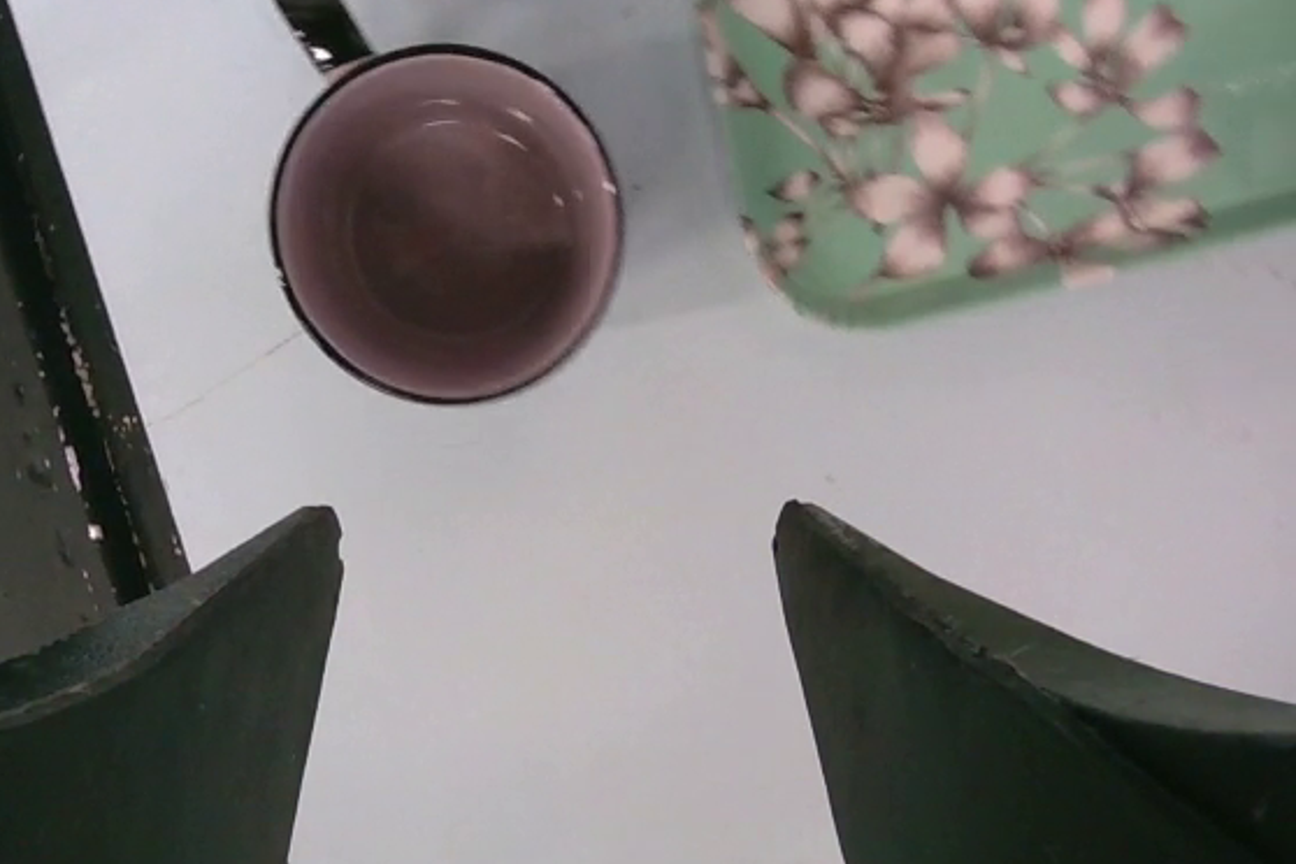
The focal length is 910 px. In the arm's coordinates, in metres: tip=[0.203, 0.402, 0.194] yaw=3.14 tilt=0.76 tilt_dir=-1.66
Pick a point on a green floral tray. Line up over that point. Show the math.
Green floral tray: pixel (1004, 75)
Going straight down, the gripper lands at: (523, 399)
Error right in the image ≈ 0.167 m
Error up in the image ≈ 0.110 m
Image right, in the arm's axes = (cos(yaw), sin(yaw)) = (cos(3.14), sin(3.14)) = (-1.000, 0.002)
Image up, in the arm's axes = (-sin(yaw), cos(yaw)) = (-0.002, -1.000)
Move = error right × image right + error up × image up = 0.167 × (-1.000, 0.002) + 0.110 × (-0.002, -1.000) = (-0.167, -0.110) m
Goal = tip + move = (0.203, 0.402) + (-0.167, -0.110) = (0.036, 0.292) m
Length of the move = √((-0.167)² + (-0.110)²) = 0.200 m
Lined up already (within 0.02 m)? 0.200 ≥ 0.02, so no
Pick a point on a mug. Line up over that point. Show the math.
Mug: pixel (447, 217)
Going straight down, the gripper lands at: (523, 399)
Error right in the image ≈ -0.025 m
Error up in the image ≈ 0.063 m
Image right, in the arm's axes = (cos(yaw), sin(yaw)) = (cos(3.14), sin(3.14)) = (-1.000, 0.002)
Image up, in the arm's axes = (-sin(yaw), cos(yaw)) = (-0.002, -1.000)
Move = error right × image right + error up × image up = -0.025 × (-1.000, 0.002) + 0.063 × (-0.002, -1.000) = (0.025, -0.063) m
Goal = tip + move = (0.203, 0.402) + (0.025, -0.063) = (0.228, 0.339) m
Length of the move = √(0.025² + (-0.063)²) = 0.068 m
Lined up already (within 0.02 m)? 0.068 ≥ 0.02, so no
